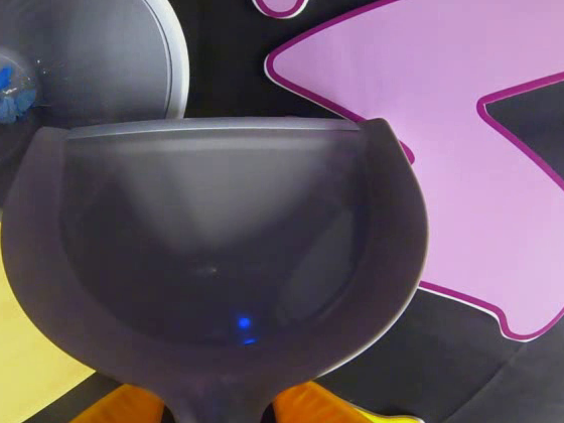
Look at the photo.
From the lens, the spot at (256, 299) is about 14.8 centimetres away.
From the lens, the spot at (48, 296) is about 10.3 centimetres away.
From the lens, the spot at (443, 18) is about 15.7 centimetres away.
From the lens, the spot at (185, 323) is about 13.6 centimetres away.
